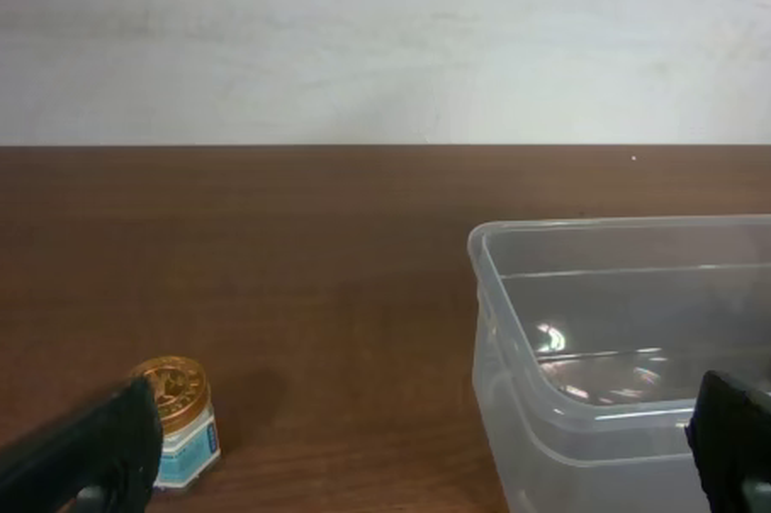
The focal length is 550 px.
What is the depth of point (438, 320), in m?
0.378
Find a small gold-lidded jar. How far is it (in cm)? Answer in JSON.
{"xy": [175, 374], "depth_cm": 24.9}
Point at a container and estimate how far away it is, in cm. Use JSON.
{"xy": [630, 303], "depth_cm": 33.2}
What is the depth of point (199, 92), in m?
0.568
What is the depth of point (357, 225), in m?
0.477
